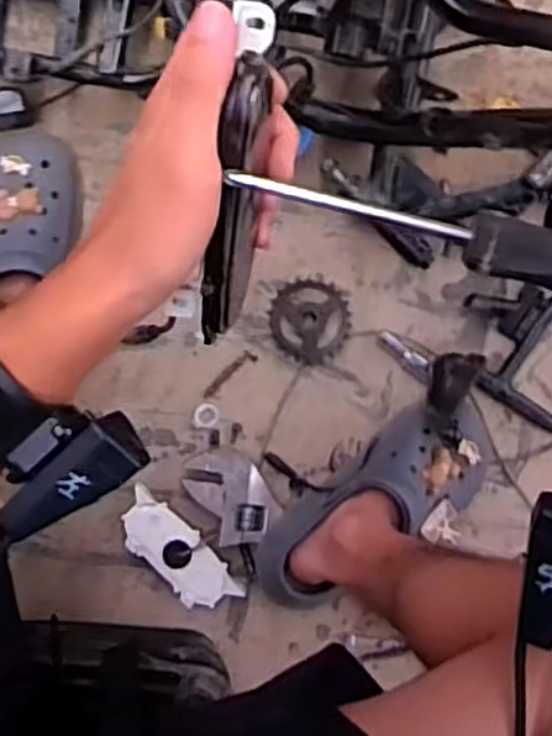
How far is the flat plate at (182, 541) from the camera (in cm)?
84.2
